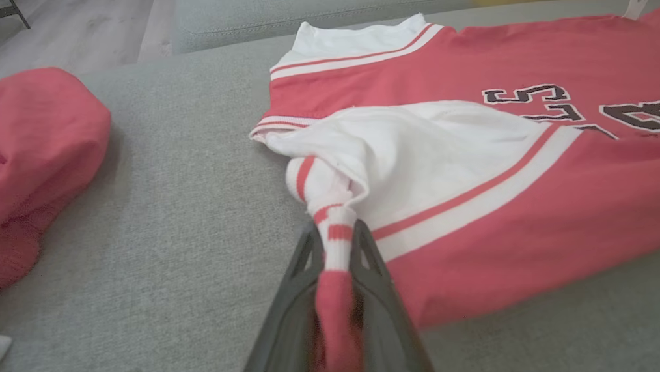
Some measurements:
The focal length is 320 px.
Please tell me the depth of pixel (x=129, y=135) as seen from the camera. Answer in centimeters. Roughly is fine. Looks like 23 cm.
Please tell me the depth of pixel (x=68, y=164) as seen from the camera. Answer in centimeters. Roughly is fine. Pixel (x=68, y=164) sits about 17 cm away.
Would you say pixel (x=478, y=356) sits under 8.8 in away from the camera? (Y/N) Y
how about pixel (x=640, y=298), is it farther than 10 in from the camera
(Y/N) N
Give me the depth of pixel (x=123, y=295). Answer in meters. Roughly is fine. Estimated at 0.15 m.
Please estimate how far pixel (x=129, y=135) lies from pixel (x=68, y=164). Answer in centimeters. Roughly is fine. They're about 7 cm apart.
